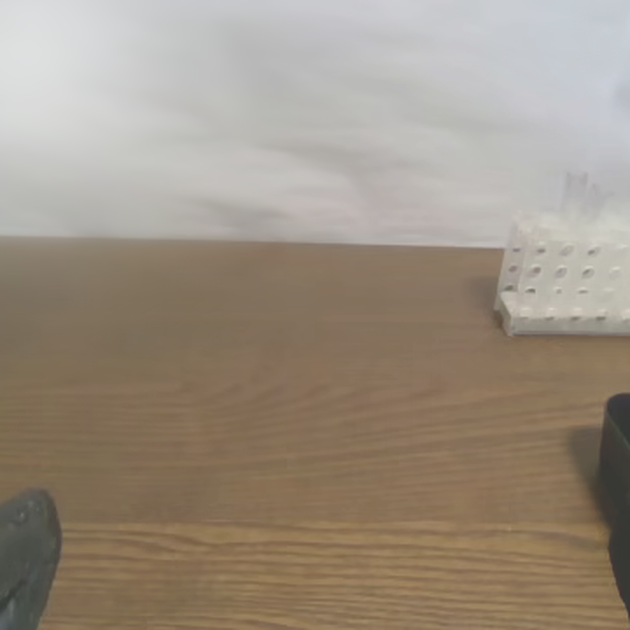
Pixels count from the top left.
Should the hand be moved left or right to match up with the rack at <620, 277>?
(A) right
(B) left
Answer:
(A)
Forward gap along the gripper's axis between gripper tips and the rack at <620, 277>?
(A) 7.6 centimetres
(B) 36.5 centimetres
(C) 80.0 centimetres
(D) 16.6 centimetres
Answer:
(B)
